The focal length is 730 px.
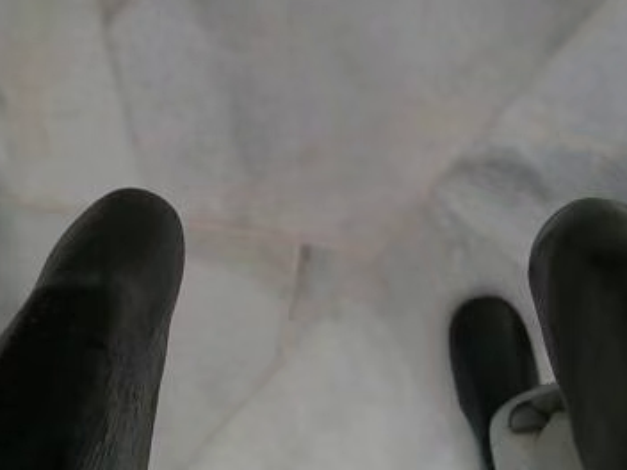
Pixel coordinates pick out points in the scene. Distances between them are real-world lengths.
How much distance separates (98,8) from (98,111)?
0.10 m

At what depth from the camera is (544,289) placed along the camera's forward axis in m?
0.10

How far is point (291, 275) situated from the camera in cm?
65.2

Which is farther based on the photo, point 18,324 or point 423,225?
point 423,225

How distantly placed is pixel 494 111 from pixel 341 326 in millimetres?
234

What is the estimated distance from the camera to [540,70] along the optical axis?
2.038 feet

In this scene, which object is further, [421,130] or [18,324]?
[421,130]

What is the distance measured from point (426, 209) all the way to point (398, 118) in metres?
0.09

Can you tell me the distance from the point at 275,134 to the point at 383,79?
10.9cm

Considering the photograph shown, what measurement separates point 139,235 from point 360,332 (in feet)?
1.86

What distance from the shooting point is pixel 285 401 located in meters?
0.66

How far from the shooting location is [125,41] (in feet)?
2.16

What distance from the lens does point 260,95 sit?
648 mm

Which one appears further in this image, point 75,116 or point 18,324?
point 75,116

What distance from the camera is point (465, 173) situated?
63.2 cm

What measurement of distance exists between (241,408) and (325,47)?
33.7 cm

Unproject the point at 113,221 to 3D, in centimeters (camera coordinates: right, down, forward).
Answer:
(-2.6, -0.2, 9.3)

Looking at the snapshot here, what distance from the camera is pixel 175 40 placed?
65.4 cm

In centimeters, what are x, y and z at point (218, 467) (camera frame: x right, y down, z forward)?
(-8.8, 21.4, 66.6)

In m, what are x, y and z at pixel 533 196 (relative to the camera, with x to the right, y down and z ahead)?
(0.192, -0.033, 0.626)

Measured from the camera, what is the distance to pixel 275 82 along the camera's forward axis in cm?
64.6
